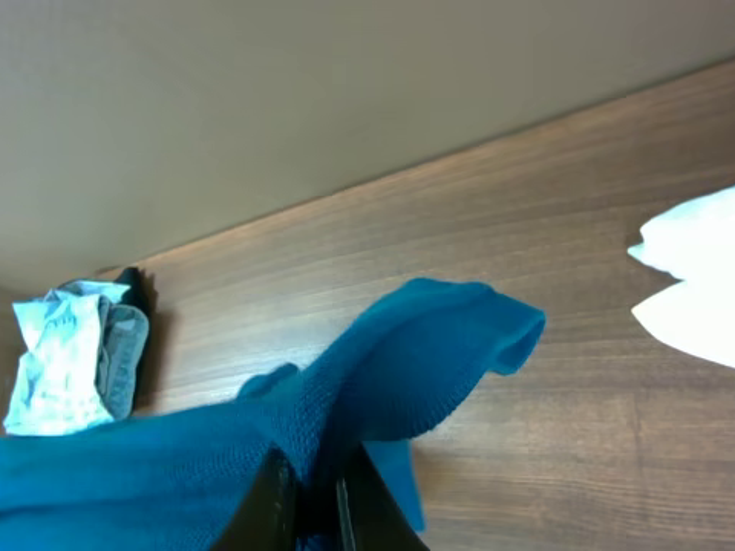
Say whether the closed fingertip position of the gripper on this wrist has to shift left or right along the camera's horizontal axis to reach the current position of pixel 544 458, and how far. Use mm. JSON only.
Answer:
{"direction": "right", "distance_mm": 154}

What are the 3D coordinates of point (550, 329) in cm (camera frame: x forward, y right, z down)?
(46.0, 16.3, 4.9)

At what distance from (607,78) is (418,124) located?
18.1cm

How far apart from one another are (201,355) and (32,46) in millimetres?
425

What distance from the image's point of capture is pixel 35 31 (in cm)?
39.2

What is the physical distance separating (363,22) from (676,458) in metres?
0.414

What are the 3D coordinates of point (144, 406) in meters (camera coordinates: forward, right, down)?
(0.715, -0.333, 0.196)

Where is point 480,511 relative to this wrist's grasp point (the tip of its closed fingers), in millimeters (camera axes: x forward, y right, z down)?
(340, 104, 169)

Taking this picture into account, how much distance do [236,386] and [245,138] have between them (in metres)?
0.312

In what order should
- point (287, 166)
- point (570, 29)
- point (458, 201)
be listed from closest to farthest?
point (570, 29) → point (458, 201) → point (287, 166)

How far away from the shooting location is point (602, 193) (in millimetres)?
480

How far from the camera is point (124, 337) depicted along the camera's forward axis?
2.396 feet

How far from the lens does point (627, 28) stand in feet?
1.405

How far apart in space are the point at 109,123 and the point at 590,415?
0.544 metres

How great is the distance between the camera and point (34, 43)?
1.325ft

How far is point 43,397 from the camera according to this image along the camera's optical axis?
0.750 metres

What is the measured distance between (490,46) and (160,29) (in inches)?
11.14

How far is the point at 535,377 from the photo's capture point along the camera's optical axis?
0.452 meters

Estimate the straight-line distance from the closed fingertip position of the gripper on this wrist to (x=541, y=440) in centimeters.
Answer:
38.5

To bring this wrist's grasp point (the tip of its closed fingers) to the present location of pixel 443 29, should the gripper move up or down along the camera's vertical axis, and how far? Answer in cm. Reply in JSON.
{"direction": "up", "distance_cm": 24.1}

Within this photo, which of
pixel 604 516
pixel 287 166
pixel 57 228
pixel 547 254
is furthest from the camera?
pixel 57 228

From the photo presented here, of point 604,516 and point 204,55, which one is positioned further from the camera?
point 204,55

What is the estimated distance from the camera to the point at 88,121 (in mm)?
505

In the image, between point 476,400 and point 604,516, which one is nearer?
point 604,516

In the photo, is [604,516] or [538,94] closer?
[604,516]

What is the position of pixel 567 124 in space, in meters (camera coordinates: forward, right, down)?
(0.524, 0.203, -0.155)

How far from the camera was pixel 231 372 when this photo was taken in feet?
2.116
